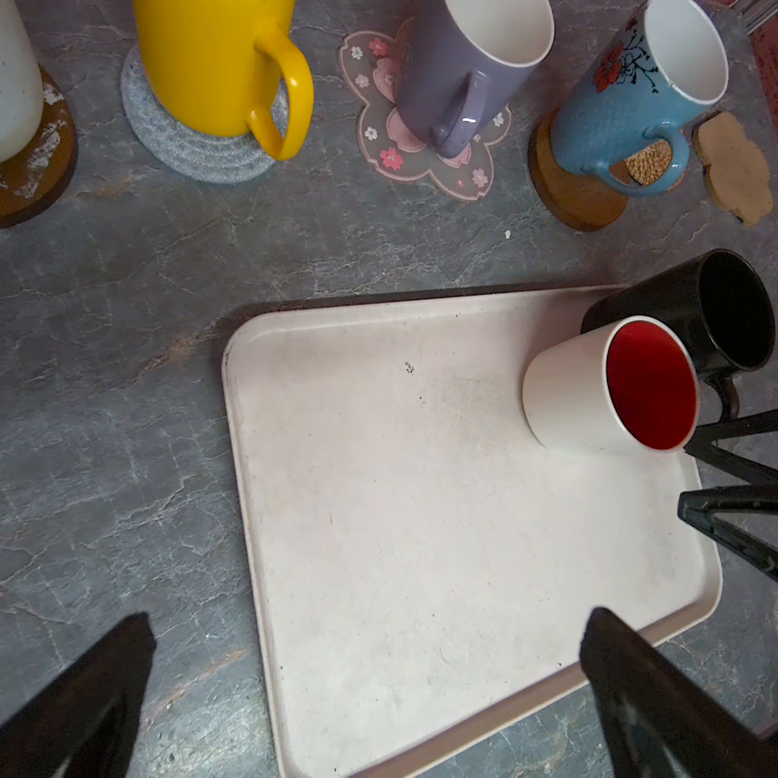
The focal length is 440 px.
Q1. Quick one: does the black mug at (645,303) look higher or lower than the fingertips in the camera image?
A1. The black mug at (645,303) is higher in the camera image.

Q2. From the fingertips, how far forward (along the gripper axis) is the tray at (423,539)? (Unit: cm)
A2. Around 15.8 cm to go.

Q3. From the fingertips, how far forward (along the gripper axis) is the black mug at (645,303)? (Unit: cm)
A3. Around 25.2 cm to go.

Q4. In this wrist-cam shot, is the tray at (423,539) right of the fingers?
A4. Yes.

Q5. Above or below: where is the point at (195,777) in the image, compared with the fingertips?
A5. In the image, the point at (195,777) is below the fingertips.

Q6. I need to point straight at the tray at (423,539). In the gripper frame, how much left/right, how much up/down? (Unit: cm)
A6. It's 3.8 cm right and 13.3 cm down.

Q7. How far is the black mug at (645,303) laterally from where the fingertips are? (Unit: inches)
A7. Around 8.1 in right.

